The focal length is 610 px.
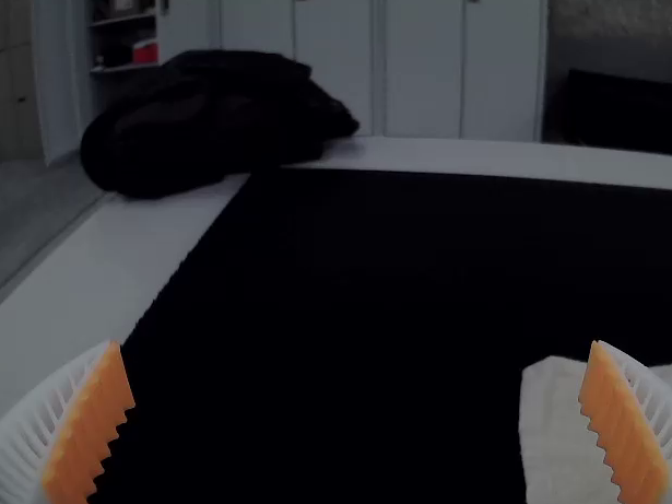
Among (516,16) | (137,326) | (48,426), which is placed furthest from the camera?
(516,16)

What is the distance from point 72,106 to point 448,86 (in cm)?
235.4

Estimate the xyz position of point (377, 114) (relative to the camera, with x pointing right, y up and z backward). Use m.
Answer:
(0.235, 0.793, -3.392)

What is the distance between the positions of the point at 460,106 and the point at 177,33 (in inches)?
66.05

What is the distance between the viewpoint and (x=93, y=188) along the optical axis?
319.4 cm

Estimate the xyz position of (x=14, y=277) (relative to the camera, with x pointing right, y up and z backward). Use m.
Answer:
(-1.384, -0.102, -2.218)

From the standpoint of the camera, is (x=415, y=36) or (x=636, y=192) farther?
(x=415, y=36)

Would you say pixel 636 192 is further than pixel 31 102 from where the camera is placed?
No

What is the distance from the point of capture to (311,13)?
10.393ft

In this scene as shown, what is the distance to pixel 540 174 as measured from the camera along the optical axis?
910 millimetres

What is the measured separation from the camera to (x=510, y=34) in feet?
10.07

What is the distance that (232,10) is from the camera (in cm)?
320.4

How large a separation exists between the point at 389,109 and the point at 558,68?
1193 mm

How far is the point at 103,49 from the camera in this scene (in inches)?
138.74

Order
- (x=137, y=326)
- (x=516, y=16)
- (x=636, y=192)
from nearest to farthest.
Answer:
(x=137, y=326) < (x=636, y=192) < (x=516, y=16)

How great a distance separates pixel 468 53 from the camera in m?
3.16

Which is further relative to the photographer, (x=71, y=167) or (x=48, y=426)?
(x=71, y=167)

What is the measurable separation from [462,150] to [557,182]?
0.23 metres

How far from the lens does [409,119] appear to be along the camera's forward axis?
339.5cm

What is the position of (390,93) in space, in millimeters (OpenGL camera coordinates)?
(307, 906, -3336)

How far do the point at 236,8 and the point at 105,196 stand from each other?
130.6 cm

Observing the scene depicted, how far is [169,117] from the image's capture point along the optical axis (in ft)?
2.62

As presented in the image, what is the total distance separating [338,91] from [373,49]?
0.32 m
